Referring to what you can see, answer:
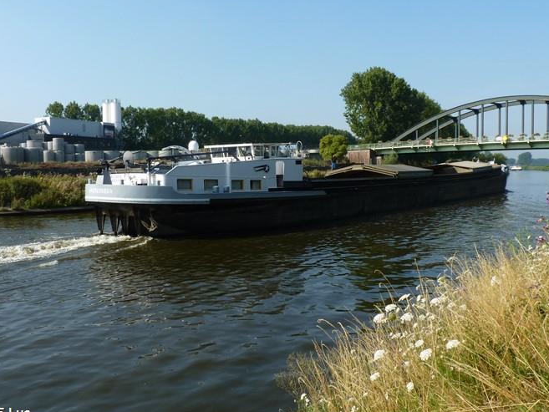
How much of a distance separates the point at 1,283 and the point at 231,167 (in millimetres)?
11387

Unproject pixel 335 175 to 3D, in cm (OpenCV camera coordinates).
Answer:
(488, -241, 3696)

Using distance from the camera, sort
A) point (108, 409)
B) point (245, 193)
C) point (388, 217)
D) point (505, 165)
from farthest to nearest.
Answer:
point (505, 165) → point (388, 217) → point (245, 193) → point (108, 409)

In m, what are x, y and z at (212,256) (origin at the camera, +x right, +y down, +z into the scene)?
(-2.32, 1.88, 17.50)

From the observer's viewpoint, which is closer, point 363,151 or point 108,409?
point 108,409

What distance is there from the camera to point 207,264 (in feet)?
53.0

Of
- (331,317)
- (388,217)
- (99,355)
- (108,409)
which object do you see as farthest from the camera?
(388,217)

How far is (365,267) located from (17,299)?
33.5 ft

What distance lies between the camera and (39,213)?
99.7 feet

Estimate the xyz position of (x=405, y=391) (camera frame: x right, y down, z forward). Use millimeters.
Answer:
(1224, 1727, 4378)

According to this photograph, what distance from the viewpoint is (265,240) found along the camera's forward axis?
2112 cm

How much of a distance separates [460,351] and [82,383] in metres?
5.96

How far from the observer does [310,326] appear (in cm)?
1004

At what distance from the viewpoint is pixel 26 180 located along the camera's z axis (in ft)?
110

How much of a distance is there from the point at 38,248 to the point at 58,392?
12113 millimetres

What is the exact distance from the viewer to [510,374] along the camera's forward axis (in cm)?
387

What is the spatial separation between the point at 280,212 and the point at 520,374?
19.7m

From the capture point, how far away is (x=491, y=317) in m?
4.86

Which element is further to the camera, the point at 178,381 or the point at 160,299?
the point at 160,299

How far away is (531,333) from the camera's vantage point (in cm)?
444

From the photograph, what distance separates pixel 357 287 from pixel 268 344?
15.2 ft

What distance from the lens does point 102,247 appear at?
61.5ft

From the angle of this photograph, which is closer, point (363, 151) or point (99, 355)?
point (99, 355)
